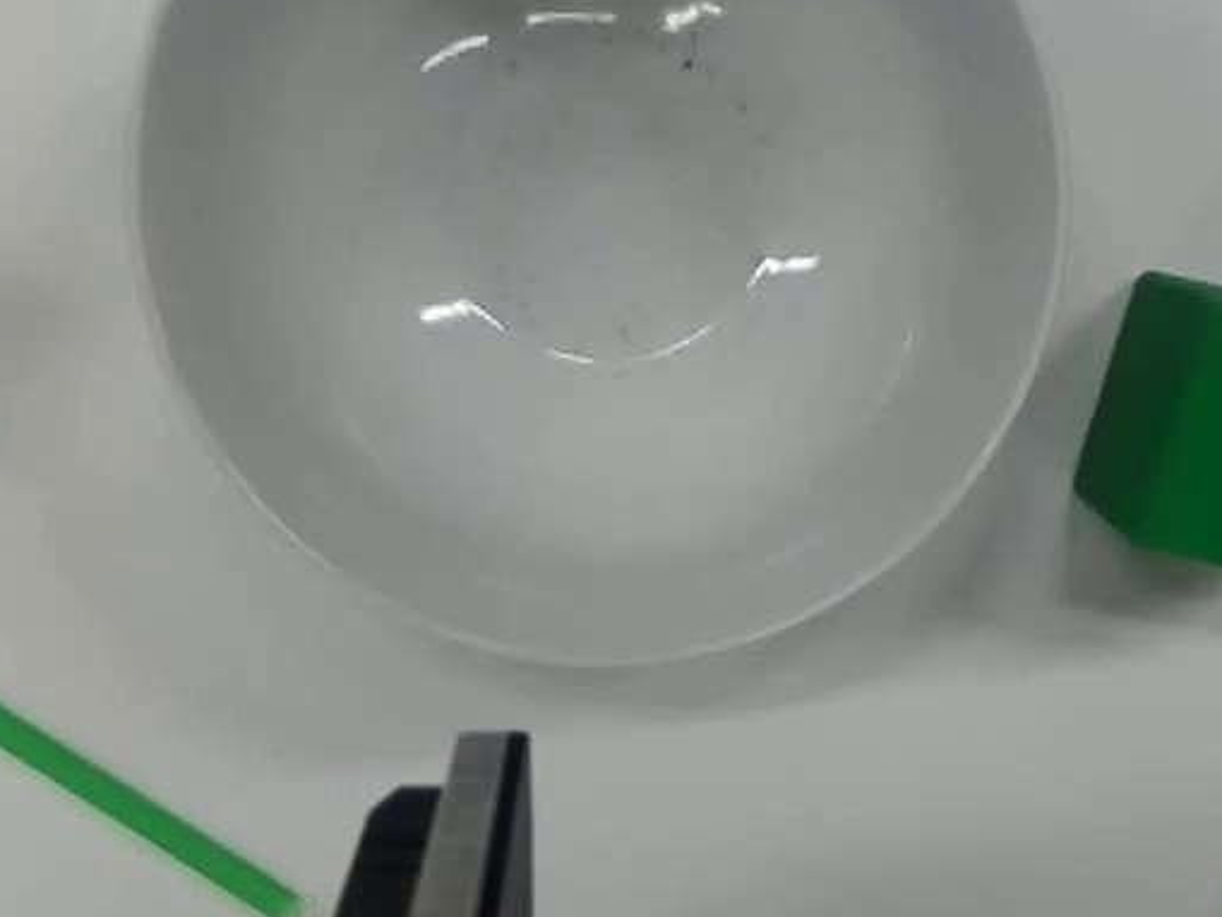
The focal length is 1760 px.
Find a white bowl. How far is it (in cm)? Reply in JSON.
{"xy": [601, 176], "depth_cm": 34.5}
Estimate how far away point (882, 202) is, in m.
0.330
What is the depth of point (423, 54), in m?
0.334
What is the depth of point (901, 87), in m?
0.311
